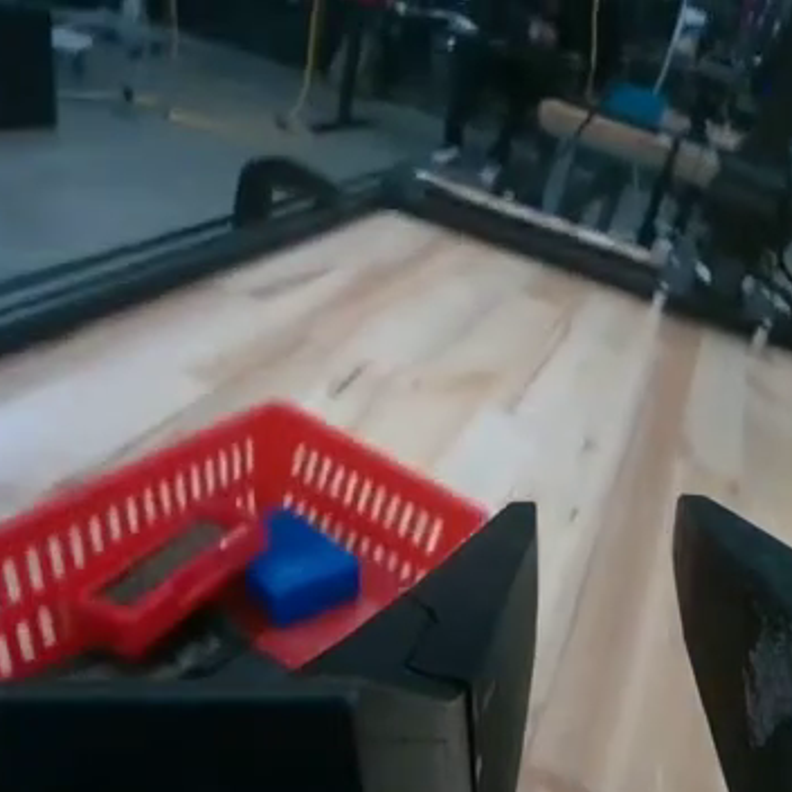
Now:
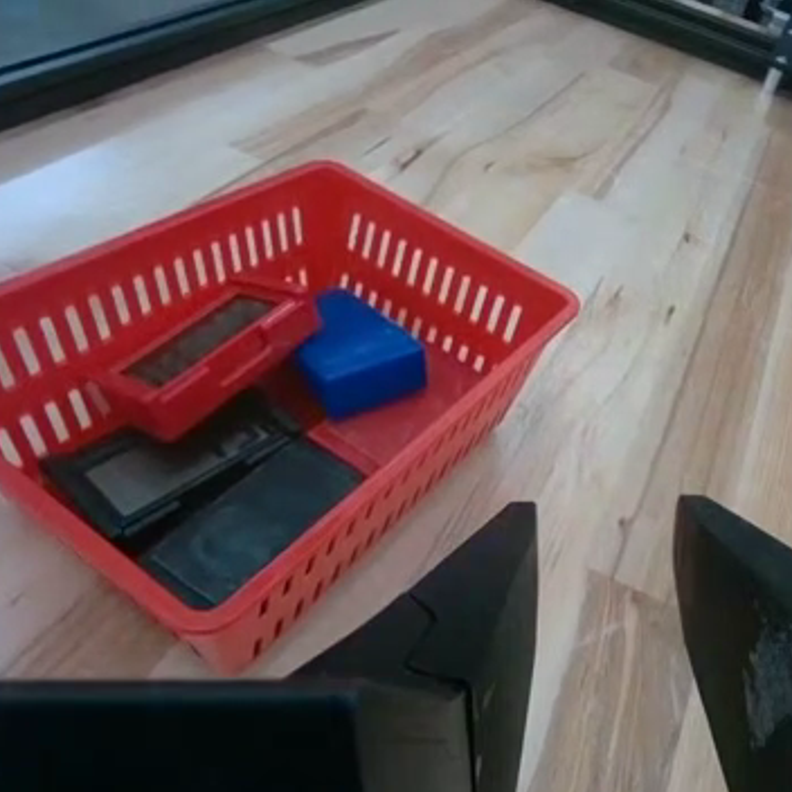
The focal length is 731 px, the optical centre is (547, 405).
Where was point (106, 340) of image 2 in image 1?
[80, 567]
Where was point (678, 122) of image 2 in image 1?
[580, 341]
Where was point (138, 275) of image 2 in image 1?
[113, 508]
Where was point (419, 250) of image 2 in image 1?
[355, 474]
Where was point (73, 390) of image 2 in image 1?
[45, 612]
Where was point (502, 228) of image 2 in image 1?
[427, 443]
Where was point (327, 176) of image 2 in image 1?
[276, 413]
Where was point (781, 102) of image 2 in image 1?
[668, 320]
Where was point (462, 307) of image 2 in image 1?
[391, 522]
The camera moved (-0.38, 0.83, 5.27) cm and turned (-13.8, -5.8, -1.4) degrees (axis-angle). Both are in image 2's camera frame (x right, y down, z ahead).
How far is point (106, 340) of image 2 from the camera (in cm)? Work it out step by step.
In image 1: (80, 567)
Lens distortion: small
Corrected for the turn = (80, 567) rotated by (13.8, 5.8, 1.4) degrees = (185, 375)
Shift in x = 185 - 106 = 79 px
Pixels from centre = 185 - 547 = -362 px
Depth = (focal length * move right - pixels from centre * move ahead) / shift = (731 * (-0.38) - (-362) * 5.27) / 79 = (-277.78 - (-1907.74)) / 79 = 1629.96 / 79 = 20.6 cm
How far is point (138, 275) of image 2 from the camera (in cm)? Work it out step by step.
In image 1: (113, 508)
Lens distortion: small
Corrected for the turn = (113, 508) rotated by (13.8, 5.8, 1.4) degrees = (209, 321)
Shift in x = 209 - 138 = 71 px
Pixels from centre = 209 - 547 = -338 px
Depth = (focal length * move right - pixels from centre * move ahead) / shift = (731 * (-0.38) - (-338) * 5.27) / 71 = (-277.78 - (-1781.26)) / 71 = 1503.48 / 71 = 21.2 cm
